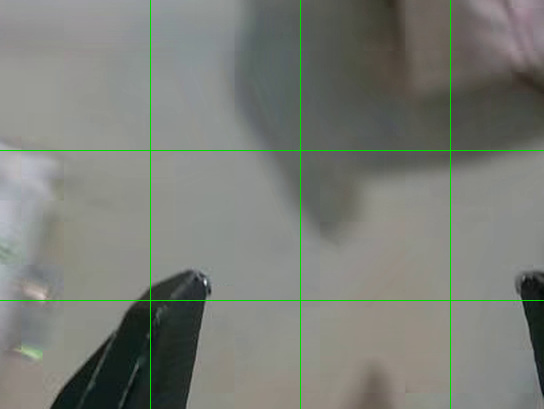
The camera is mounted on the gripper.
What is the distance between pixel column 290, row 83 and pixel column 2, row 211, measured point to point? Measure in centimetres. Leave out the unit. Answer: 9.7
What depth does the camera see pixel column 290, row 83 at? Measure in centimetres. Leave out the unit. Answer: 18.9
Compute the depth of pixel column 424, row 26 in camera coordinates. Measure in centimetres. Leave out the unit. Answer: 13.3
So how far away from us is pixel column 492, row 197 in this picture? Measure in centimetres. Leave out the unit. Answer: 17.7
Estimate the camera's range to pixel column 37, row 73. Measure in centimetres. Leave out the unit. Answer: 18.3
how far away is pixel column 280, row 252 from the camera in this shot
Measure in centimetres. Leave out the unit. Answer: 15.9
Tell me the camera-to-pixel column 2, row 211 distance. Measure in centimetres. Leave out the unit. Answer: 16.1
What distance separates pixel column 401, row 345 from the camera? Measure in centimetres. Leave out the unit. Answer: 15.4
